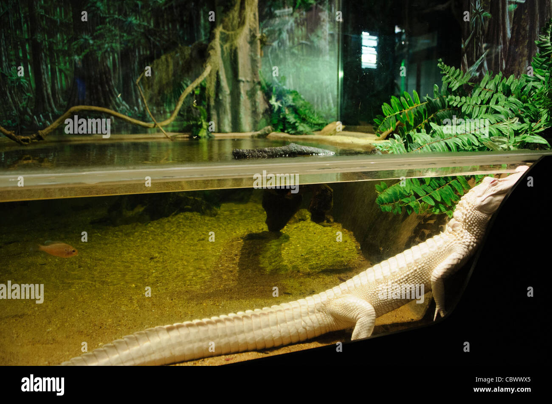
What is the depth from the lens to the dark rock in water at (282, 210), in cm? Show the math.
Edge pixels: (278, 188), (278, 231)
Actual size parallel to the image plane ≈ 13.8 cm
Size in the image = 231 - 188 = 43 px
Focal length ≈ 360 px
Depth = focal length · actual size / size in the image = 360 · 13.8 / 43 = 115.5 cm
